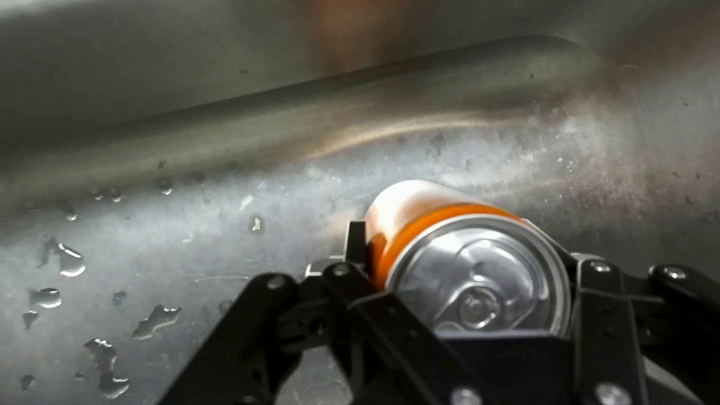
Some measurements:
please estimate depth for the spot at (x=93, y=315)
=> 208 millimetres
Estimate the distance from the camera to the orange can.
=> 119 millimetres
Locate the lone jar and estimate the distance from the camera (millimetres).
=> Lone jar not found
